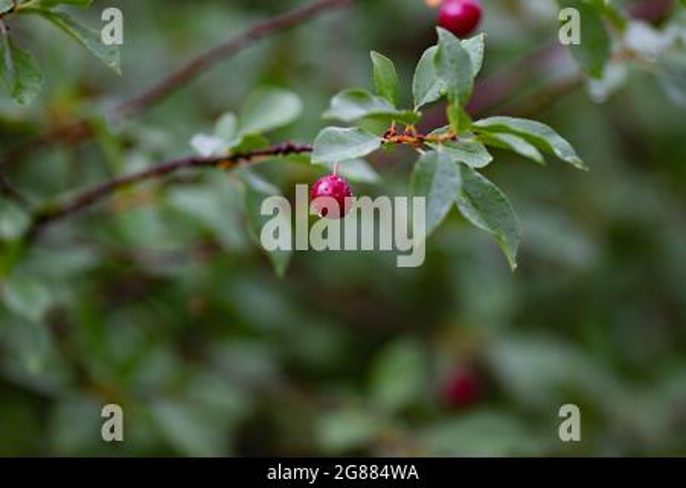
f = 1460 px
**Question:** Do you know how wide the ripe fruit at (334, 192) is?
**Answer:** About 0.010 meters across.

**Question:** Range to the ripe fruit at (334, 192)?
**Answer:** The camera is 0.371 meters from the ripe fruit at (334, 192).

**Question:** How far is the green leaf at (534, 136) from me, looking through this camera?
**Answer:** 0.354 meters or so.

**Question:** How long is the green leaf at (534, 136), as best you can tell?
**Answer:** around 0.029 meters

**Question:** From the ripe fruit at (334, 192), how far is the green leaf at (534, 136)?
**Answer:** 0.053 meters or so.

